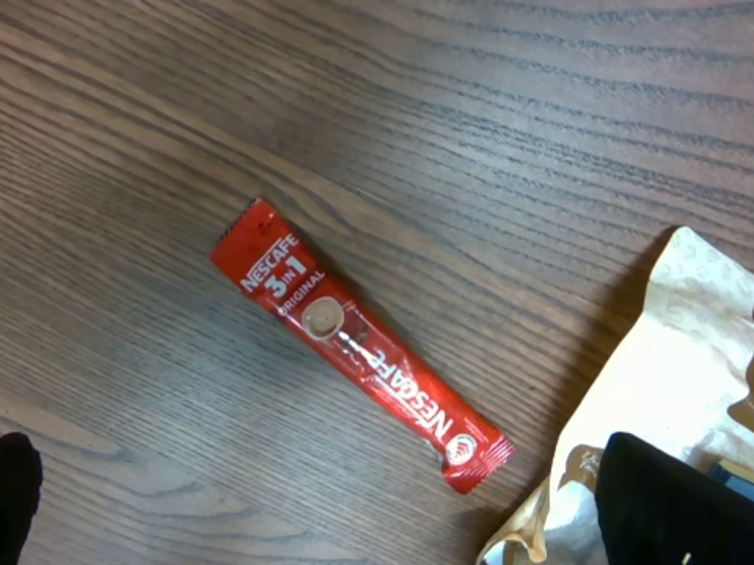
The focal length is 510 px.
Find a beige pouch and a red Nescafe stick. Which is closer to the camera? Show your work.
Beige pouch: at (699, 386), depth ≈ 18.5 cm
Red Nescafe stick: at (266, 259), depth ≈ 20.8 cm
Depths: 18.5 < 20.8
Closer: beige pouch
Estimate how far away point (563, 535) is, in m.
0.235
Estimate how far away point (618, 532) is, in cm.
8.4
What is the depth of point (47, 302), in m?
0.233
